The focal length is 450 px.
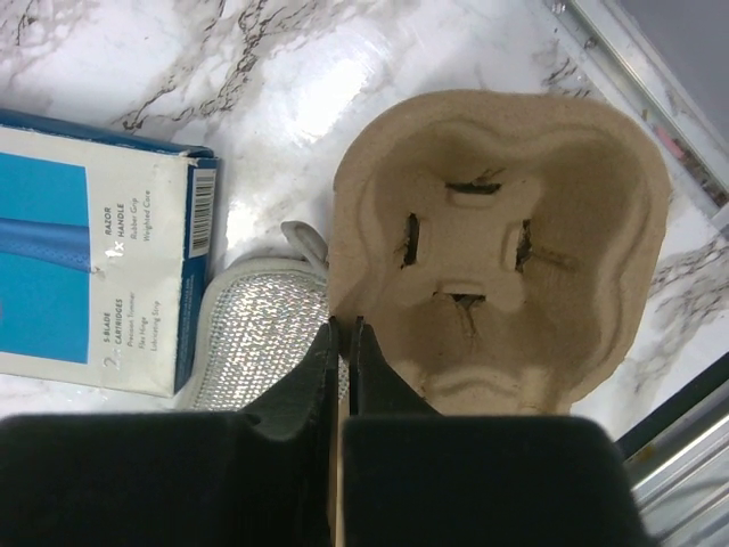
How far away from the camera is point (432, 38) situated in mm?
197

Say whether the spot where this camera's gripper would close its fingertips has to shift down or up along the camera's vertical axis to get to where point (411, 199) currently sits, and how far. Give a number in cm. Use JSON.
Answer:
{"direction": "up", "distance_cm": 4.9}

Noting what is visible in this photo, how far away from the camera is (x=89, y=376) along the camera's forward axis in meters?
0.20

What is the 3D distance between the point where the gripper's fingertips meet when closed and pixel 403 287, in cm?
4.1

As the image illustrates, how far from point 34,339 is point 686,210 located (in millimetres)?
317

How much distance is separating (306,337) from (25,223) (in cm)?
13.0

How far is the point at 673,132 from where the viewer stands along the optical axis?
230mm

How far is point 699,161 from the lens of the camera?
234mm

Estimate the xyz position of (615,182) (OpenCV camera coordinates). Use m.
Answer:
(0.077, -0.029, 0.138)

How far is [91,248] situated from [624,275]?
0.677 feet

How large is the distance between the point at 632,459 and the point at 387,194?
246 mm

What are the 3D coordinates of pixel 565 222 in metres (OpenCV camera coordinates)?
(0.072, -0.019, 0.162)

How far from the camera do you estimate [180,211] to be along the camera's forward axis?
186 millimetres

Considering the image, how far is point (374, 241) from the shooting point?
146 millimetres

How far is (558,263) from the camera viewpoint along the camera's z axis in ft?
0.54

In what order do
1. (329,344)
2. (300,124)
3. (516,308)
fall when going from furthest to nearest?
(300,124)
(516,308)
(329,344)

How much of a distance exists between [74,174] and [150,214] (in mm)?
34

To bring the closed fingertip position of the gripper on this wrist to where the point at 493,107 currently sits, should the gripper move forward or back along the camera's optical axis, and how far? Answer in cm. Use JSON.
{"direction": "back", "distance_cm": 2.1}

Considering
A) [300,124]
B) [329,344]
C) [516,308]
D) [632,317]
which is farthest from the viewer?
[300,124]

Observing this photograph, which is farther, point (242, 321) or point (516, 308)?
point (242, 321)

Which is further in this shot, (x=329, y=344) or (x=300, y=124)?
(x=300, y=124)

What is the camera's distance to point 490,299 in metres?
0.18

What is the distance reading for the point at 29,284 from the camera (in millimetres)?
195

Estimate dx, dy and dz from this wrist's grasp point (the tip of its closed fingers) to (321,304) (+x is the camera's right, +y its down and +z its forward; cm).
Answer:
(-1.6, -0.6, 6.5)

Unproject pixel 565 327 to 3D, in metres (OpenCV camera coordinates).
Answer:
(0.072, 0.019, 0.161)

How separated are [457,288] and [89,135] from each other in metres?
0.16
